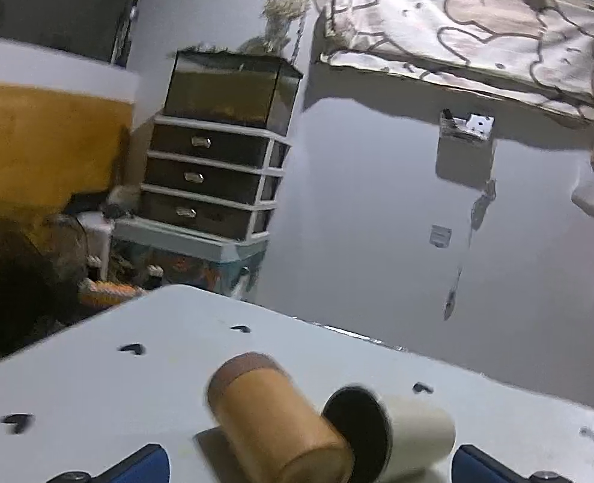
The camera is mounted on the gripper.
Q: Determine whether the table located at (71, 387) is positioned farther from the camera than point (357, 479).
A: yes
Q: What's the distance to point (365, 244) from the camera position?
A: 123.8 cm
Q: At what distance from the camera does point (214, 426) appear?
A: 36.2 cm
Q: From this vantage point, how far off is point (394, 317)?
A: 123.0 cm
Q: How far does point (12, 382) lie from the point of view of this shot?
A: 34.7 cm
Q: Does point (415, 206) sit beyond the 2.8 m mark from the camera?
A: no
